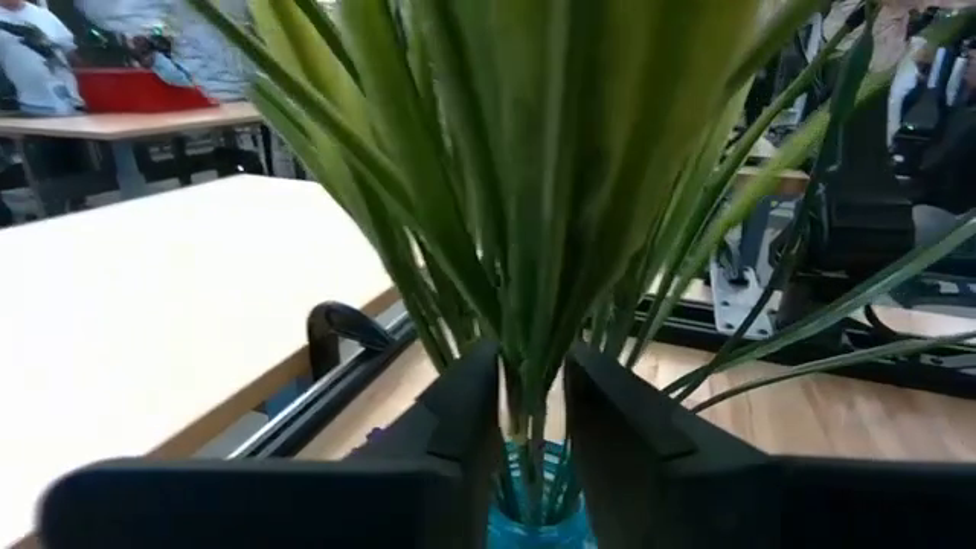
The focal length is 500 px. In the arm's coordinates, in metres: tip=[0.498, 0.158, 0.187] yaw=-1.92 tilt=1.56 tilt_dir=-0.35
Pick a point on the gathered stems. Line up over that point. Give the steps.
Gathered stems: pixel (528, 366)
Where the gripper would land: below the image
Offset right in the image ≈ -0.003 m
Offset up in the image ≈ -0.011 m (as if seen from straight overhead; perspective puts the point's pixel above the landing spot)
Image right, in the arm's axes = (cos(yaw), sin(yaw)) = (cos(-1.92), sin(-1.92)) = (-0.342, -0.940)
Image up, in the arm's axes = (-sin(yaw), cos(yaw)) = (0.940, -0.342)
Move = offset right · image right + offset up · image up = -0.003 · (-0.342, -0.940) + (-0.011) · (0.940, -0.342) = (-0.009, 0.007) m
Target = tip + move = (0.498, 0.158) + (-0.009, 0.007) = (0.489, 0.165) m
Length of the move = √((-0.009)² + 0.007²) = 0.011 m
Lined up already (within 0.02 m)? 0.011 < 0.02, so yes
